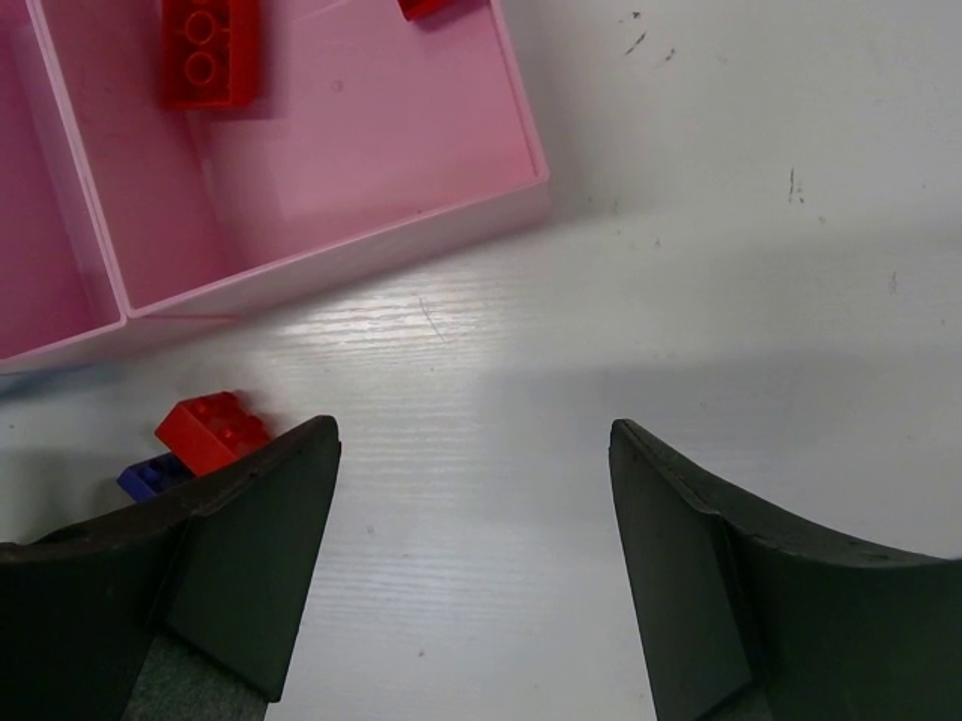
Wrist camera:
The approach depth from the fingertips to the end pink tray seen at 331,248 is about 6.4 centimetres.
The TCP must translate sideways to align with the end pink tray seen at 331,248, by 4.6 centimetres to the left.
